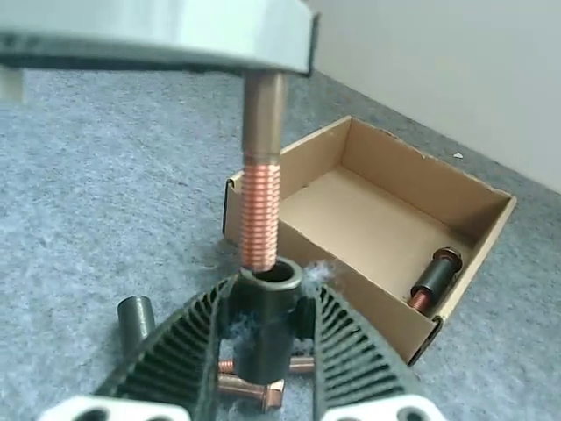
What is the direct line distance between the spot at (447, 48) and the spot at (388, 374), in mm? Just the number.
429
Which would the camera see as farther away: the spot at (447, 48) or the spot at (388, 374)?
spot at (447, 48)
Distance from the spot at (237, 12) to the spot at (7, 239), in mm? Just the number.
261
